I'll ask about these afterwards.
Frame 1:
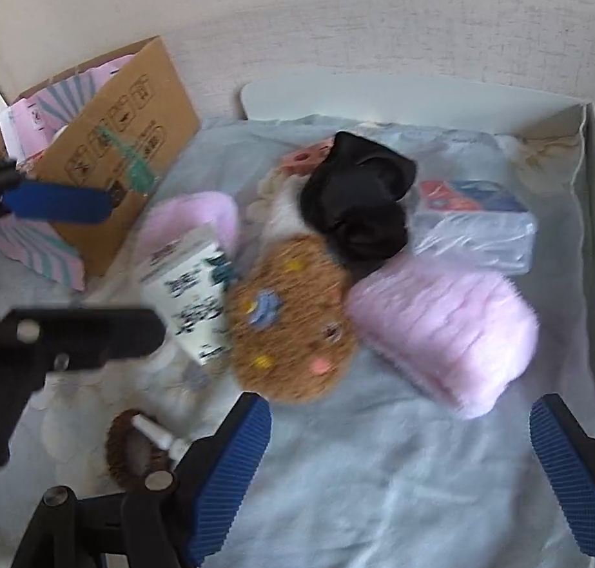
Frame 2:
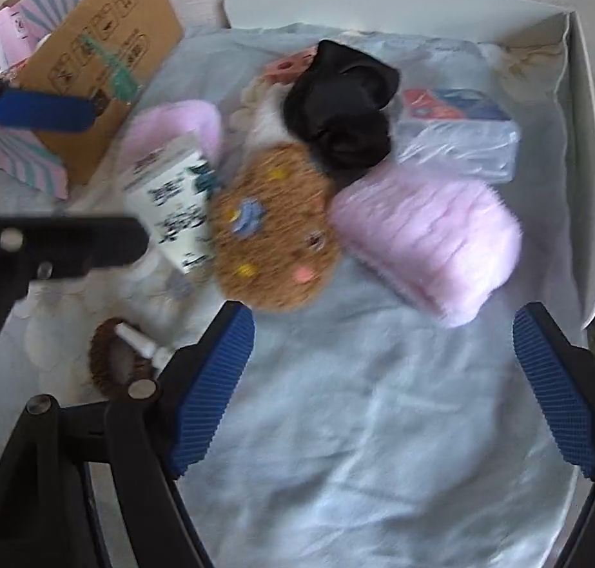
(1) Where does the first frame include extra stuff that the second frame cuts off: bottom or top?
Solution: top
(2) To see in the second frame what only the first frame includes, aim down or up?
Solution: up
